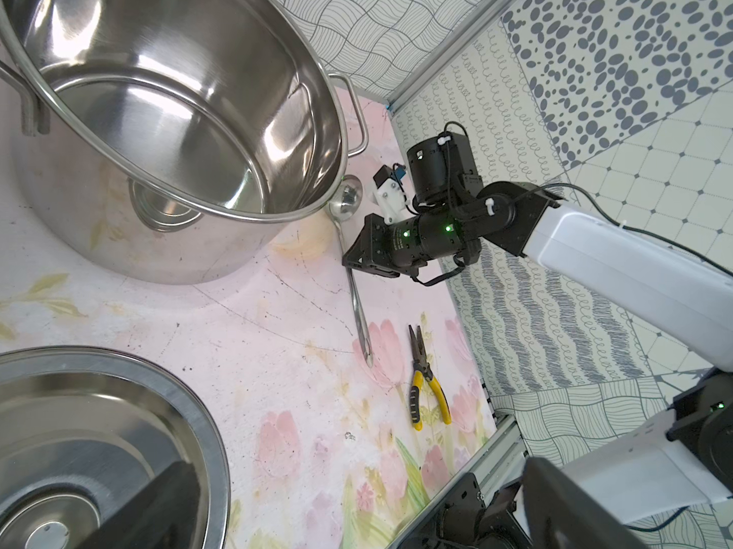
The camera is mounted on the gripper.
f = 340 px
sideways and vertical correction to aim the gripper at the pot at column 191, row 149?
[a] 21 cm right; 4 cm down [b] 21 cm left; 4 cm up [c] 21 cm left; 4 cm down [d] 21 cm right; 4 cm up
b
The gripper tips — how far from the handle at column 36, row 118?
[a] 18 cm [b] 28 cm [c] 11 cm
b
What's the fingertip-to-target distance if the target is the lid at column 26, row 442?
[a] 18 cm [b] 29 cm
b
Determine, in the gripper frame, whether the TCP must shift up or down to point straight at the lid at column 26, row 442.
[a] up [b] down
b
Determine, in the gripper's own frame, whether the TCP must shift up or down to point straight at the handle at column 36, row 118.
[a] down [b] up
b
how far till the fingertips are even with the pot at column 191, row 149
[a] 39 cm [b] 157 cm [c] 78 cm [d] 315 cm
a
